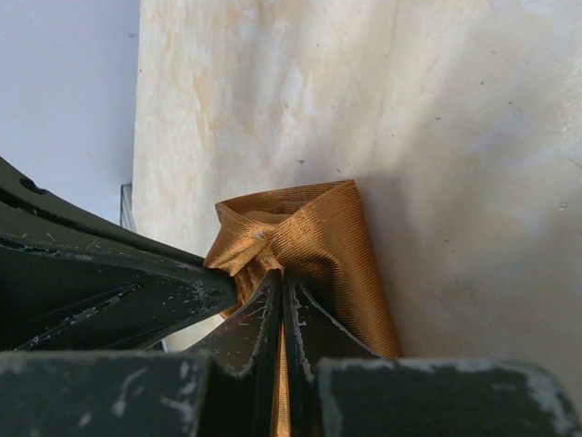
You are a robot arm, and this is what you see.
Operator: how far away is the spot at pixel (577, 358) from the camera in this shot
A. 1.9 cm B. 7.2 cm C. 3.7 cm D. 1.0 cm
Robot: B. 7.2 cm
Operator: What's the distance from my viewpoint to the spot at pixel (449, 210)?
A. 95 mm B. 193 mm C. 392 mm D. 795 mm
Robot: A. 95 mm
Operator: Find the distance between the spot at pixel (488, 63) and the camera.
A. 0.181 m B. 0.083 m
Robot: B. 0.083 m
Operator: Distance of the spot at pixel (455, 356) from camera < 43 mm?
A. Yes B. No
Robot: B. No
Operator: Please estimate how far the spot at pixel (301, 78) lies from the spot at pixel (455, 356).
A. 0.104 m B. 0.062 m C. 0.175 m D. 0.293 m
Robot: A. 0.104 m
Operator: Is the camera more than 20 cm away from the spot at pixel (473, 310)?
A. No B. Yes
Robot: A. No
